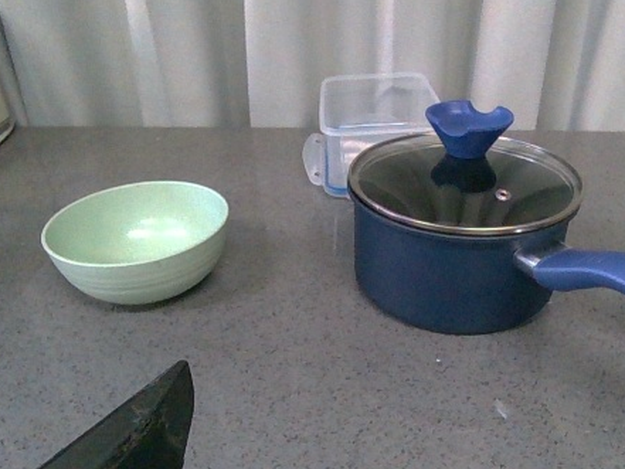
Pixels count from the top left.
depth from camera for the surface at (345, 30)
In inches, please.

28.9 inches.

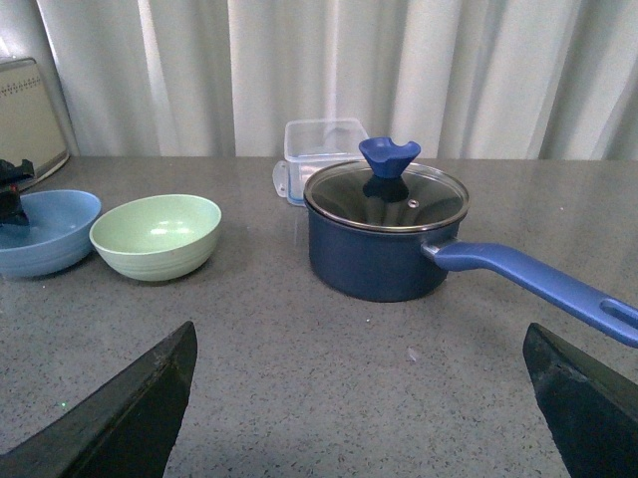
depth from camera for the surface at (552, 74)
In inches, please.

27.3 inches.

